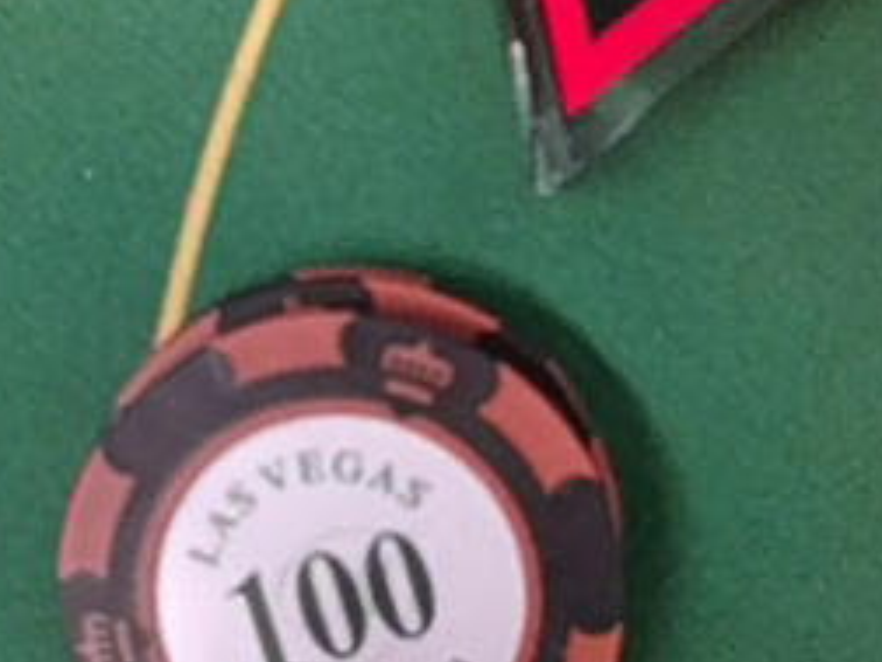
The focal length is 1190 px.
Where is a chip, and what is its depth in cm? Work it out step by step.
Pixel: (341, 565)
Opposite edges: (67, 521), (617, 658)
Span in pixels = √((617 − 67)² + (658 − 521)²) = 567 px
True span ≈ 4.0 cm
Distance from the camera = focal length × true span / span in pixels = 1190 × 4.0 / 567 = 8.4 cm
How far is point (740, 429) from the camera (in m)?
0.090
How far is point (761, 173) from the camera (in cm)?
8.7
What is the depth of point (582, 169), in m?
0.082
